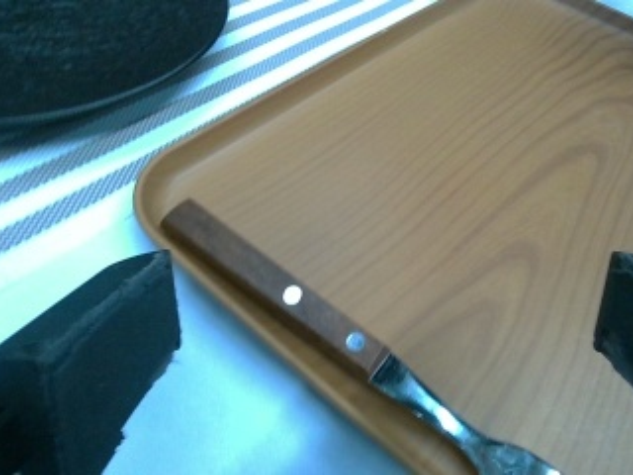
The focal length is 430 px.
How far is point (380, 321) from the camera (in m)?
0.16
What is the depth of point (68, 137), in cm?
19.7
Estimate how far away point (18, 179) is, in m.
0.18
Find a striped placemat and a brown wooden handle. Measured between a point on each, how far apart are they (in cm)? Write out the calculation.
Striped placemat: pixel (34, 181), depth ≈ 18.1 cm
Brown wooden handle: pixel (192, 226), depth ≈ 16.4 cm
Difference across the image ≈ 7.6 cm
Depth difference = 18.1 - 16.4 = 1.7 cm
Total distance = √(difference across the image² + depth difference²) = √(7.6² + 1.7²) = 7.8 cm
